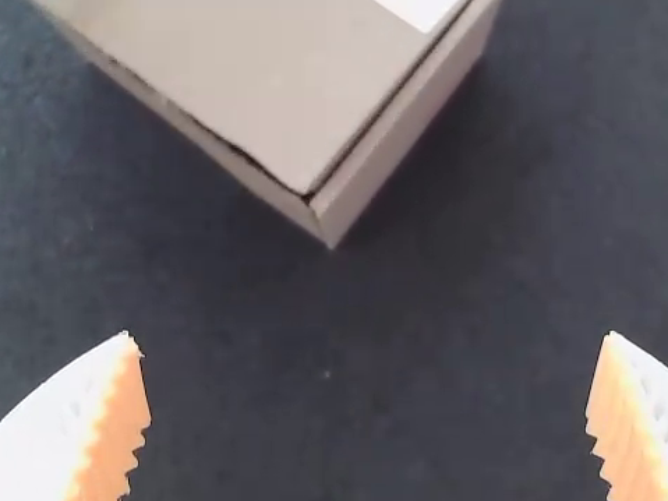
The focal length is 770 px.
I'd like the distance from the camera to the spot at (x=366, y=320). (Unit: inches) Answer in JSON.
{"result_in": 14.4}
I'd like the distance from the camera to the spot at (x=299, y=268). (Unit: inches) Answer in JSON.
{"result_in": 14.6}
I'd like the distance from the camera to the spot at (x=529, y=420). (Unit: inches) Answer in JSON.
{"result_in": 14.0}
I'd like the distance from the camera to the spot at (x=226, y=338). (Unit: inches) Answer in JSON.
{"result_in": 14.5}
